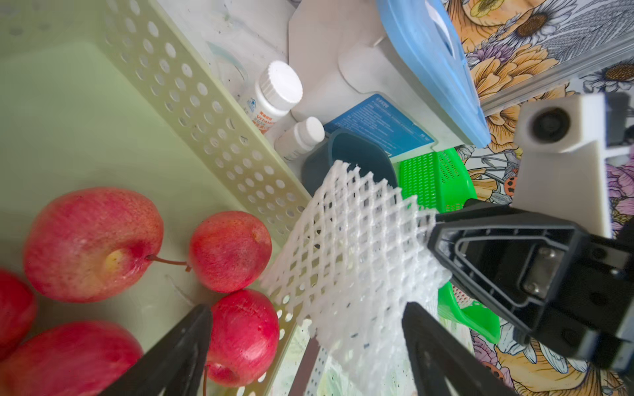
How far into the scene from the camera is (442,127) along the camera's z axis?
33.2cm

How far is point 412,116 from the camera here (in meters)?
0.309

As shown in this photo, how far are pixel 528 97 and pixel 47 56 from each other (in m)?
0.991

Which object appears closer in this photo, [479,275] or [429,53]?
[479,275]

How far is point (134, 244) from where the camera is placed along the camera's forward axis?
0.131 meters

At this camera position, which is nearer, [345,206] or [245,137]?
[345,206]

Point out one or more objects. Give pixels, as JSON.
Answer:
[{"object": "empty white foam net", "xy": [353, 246]}]

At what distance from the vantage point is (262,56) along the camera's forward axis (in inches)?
12.53

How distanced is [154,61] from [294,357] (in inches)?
11.09

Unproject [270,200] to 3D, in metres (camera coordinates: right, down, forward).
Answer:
(-0.038, 0.008, 0.211)

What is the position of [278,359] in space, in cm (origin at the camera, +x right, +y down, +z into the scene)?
(-2.6, 12.9, 18.3)

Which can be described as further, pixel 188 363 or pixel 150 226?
pixel 150 226

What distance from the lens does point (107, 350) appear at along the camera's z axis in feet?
0.377

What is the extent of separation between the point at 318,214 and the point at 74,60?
21.6 centimetres

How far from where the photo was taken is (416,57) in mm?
199

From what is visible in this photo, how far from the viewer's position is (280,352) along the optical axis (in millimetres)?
186

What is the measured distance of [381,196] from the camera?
0.145 meters

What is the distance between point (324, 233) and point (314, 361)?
0.318 ft
